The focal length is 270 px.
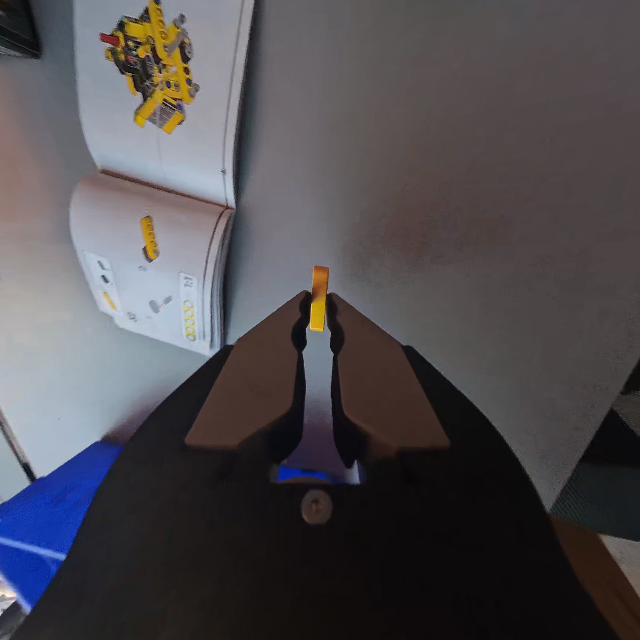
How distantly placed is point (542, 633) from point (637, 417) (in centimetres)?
60.4

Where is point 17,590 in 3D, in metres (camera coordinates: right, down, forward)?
(-0.275, 0.246, 0.244)

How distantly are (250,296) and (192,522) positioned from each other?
6.36 inches

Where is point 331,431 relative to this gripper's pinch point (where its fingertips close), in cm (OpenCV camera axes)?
(1.0, 11.1, 7.9)

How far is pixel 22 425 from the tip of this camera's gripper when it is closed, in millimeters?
430

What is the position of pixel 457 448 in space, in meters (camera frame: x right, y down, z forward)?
(0.032, 0.030, 0.064)

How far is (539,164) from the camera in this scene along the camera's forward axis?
135 mm

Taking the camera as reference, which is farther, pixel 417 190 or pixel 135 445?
pixel 417 190

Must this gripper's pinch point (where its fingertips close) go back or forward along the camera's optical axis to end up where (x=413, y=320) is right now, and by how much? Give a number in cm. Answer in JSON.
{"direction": "forward", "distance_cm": 2.7}

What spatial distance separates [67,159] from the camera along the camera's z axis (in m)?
0.187

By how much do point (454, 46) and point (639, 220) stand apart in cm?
12.6

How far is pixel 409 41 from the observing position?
0.421 ft

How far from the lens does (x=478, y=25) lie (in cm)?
12.2

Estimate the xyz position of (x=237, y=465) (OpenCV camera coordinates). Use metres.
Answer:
(-0.019, 0.033, 0.060)

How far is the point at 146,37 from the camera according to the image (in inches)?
5.69

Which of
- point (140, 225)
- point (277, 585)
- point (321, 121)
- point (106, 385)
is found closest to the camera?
point (277, 585)

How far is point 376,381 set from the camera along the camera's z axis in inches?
3.19

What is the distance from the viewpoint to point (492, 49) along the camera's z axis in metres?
0.123

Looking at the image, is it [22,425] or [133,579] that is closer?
[133,579]

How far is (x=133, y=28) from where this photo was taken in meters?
0.144

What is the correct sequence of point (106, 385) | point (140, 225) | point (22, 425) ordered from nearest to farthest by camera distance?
point (140, 225), point (106, 385), point (22, 425)

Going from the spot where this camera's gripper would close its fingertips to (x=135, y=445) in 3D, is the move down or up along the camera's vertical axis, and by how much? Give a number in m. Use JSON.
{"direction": "down", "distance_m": 0.045}

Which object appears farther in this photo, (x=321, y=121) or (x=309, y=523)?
(x=321, y=121)

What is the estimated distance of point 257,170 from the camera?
0.539 ft

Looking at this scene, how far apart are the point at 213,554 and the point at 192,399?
0.040 metres

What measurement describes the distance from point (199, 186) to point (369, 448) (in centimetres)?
18.1

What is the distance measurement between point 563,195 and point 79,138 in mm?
295
